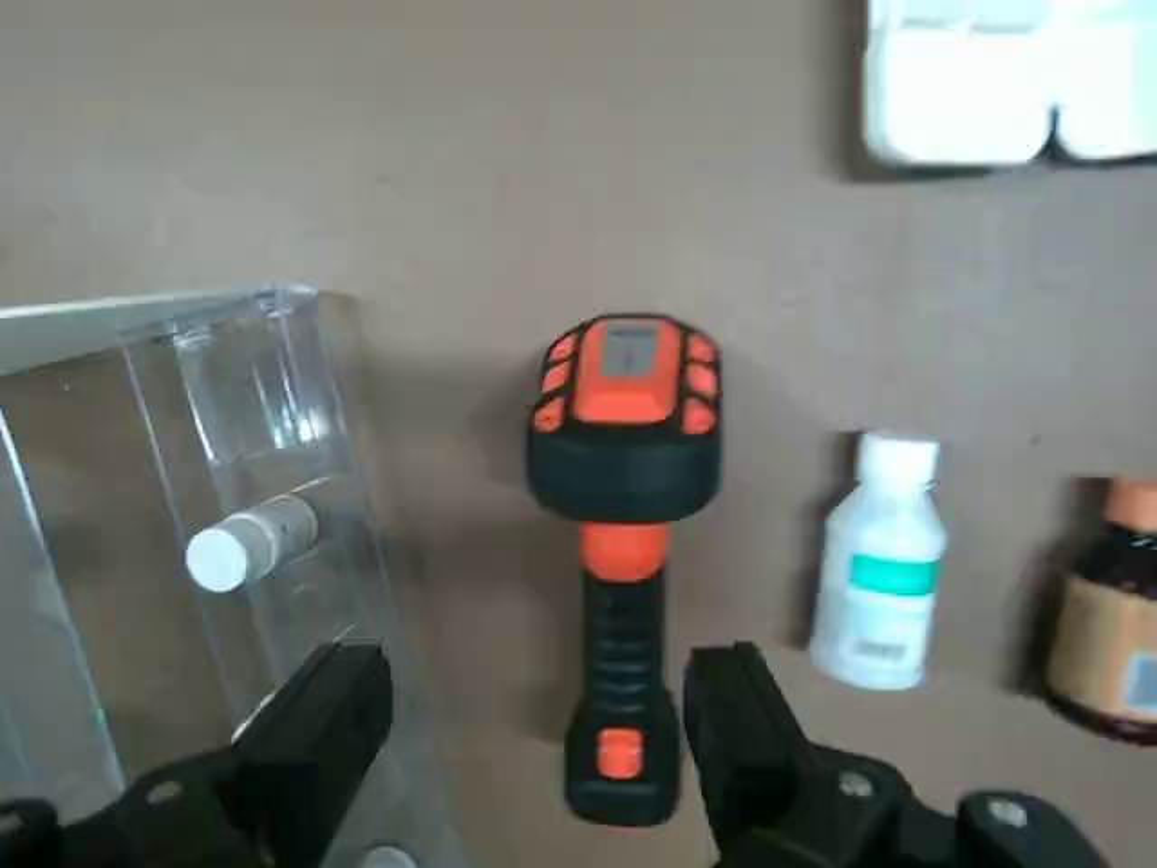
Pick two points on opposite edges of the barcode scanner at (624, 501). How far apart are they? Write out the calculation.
True span: about 19.7 cm
Opposite edges: (624, 315), (624, 825)
Apparent span = 825 - 315 = 510 px
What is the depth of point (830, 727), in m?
0.33
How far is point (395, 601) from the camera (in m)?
0.34
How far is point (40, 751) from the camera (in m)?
0.27
